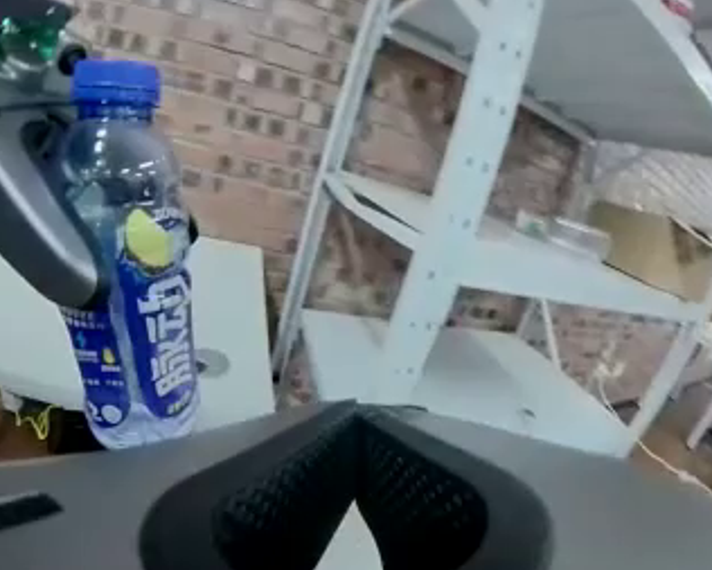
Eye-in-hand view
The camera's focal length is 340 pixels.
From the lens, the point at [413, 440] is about 3.5 inches away.
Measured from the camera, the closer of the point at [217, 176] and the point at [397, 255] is the point at [217, 176].
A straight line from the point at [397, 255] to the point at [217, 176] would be 23.1 inches long.
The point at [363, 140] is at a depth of 34.9 inches.
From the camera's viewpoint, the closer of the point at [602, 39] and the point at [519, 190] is the point at [602, 39].
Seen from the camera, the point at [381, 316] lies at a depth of 45.2 inches.
